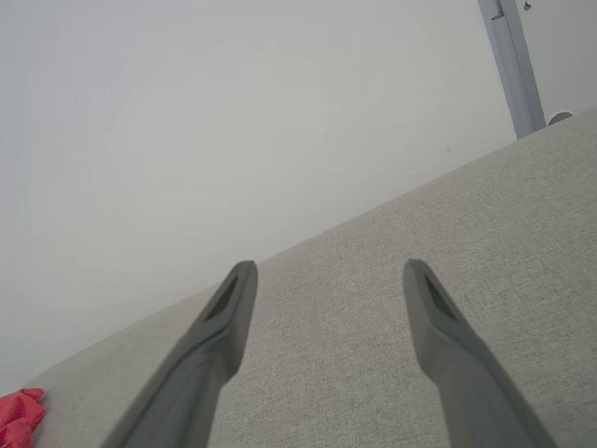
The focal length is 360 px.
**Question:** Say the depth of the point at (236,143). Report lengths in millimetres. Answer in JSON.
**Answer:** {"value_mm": 542}

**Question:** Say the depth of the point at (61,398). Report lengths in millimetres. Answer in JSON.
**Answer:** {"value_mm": 487}

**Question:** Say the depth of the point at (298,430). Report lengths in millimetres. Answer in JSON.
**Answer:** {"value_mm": 248}

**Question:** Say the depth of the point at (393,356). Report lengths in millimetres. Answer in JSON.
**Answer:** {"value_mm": 248}

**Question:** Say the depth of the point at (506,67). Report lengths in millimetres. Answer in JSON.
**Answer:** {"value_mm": 506}

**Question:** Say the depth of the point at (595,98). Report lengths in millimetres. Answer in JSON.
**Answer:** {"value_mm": 533}

